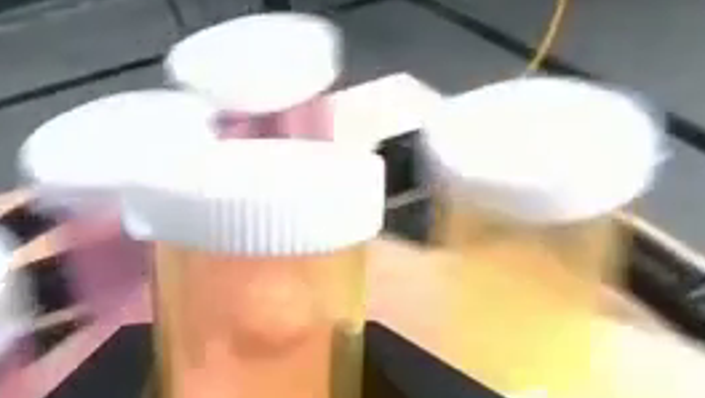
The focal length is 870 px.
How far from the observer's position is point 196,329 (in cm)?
8.9

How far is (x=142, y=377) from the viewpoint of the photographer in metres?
0.084

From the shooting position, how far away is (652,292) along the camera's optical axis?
39.4 cm

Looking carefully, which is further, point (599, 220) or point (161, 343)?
point (599, 220)

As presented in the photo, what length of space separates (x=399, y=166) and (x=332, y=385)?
381 mm

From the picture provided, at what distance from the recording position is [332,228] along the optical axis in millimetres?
86

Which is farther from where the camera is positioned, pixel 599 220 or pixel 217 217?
pixel 599 220

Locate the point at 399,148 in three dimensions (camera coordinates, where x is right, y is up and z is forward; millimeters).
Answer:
(23, 28, 487)

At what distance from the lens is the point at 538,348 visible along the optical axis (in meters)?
0.134

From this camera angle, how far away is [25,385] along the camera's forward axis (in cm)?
10.3

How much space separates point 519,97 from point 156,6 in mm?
3192

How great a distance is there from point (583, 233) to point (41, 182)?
7.2cm

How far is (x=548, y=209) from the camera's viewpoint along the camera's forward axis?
113 mm

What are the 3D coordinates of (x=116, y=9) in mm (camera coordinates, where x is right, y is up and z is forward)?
(-884, 713, 3150)

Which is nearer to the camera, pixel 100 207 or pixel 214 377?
pixel 214 377

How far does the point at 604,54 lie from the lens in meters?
2.550

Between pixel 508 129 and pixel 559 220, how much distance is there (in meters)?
0.014

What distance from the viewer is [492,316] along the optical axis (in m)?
0.129

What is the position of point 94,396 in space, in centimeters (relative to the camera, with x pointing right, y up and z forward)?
(-2.4, -1.9, 7.8)

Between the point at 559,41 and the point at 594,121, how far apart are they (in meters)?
2.622

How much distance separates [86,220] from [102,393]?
0.143 feet
